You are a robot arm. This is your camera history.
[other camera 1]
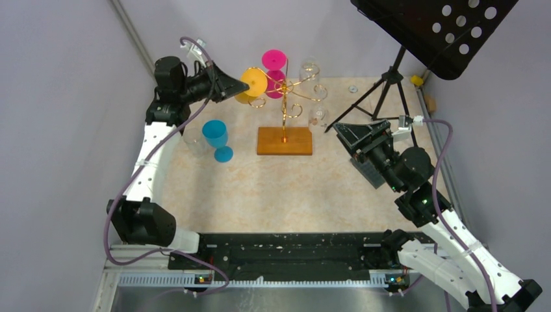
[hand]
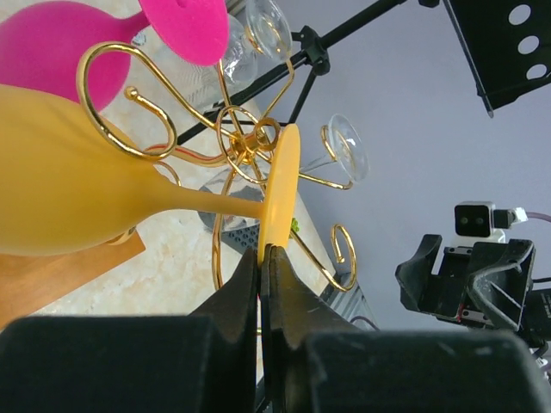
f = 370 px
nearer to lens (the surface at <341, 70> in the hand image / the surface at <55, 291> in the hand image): surface at <55, 291> in the hand image
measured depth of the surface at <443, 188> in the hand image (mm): 814
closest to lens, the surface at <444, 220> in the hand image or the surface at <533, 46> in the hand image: surface at <533, 46> in the hand image
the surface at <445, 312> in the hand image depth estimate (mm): 419
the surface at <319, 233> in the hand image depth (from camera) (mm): 968
